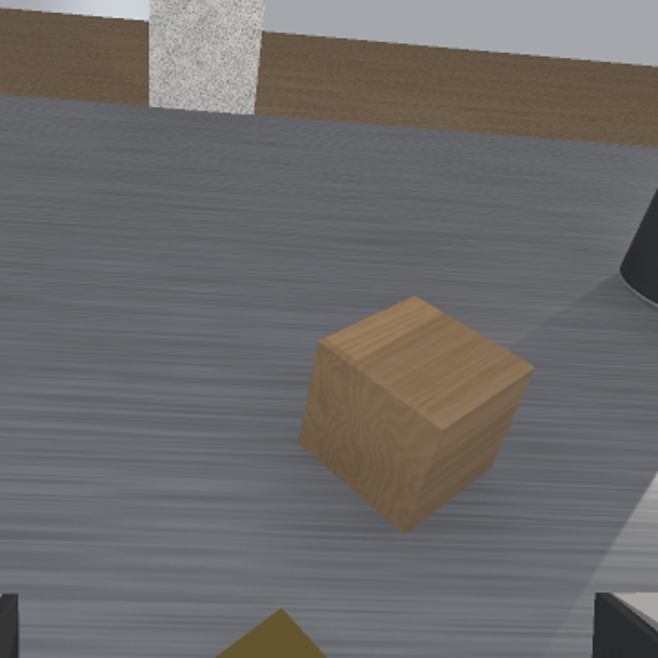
Please check if the fingers are aligned to the cube @ 409,408 within 0.6 inches. True or false? Answer: false
Quick one: is the spot at 393,324 leftward of the tool tip? True or false? Answer: false
Of the spot at 275,246 and the spot at 219,635, which do my fingertips lie closer to? Answer: spot at 219,635
How far ahead of the fingertips, along the gripper's axis, is the spot at 393,324 (inches)? No need to be exact. Leave out the unit. Answer: 4
